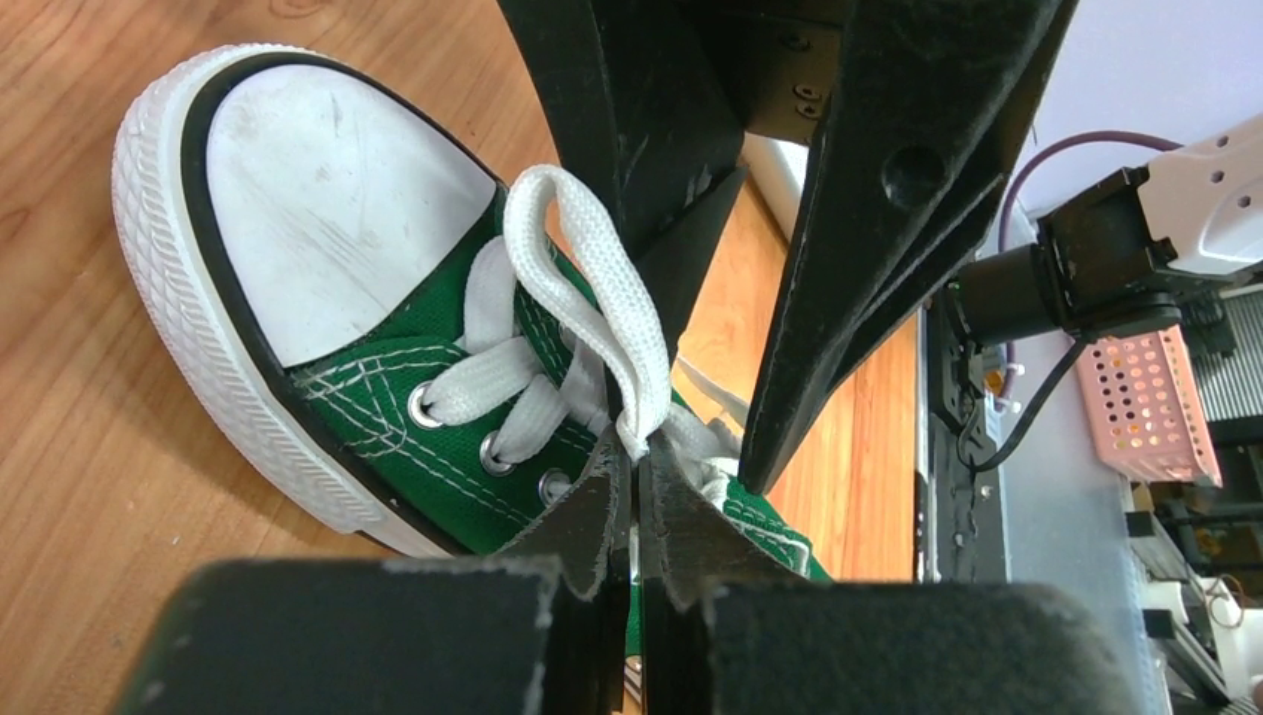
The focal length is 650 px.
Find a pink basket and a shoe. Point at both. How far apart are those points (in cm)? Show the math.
Pink basket: pixel (1143, 401), depth ≈ 70.0 cm
Shoe: pixel (392, 341), depth ≈ 12.3 cm
Offset in the image plane ≈ 59.9 cm
Depth offset = 70.0 − 12.3 = 57.7 cm
Distance = √(offset in the image plane² + depth offset²) = √(59.9² + 57.7²) = 83.2 cm
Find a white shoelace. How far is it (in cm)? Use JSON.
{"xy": [620, 343], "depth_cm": 12.0}
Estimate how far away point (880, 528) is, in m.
0.329
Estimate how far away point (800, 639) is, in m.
0.032
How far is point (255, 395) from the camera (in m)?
0.117
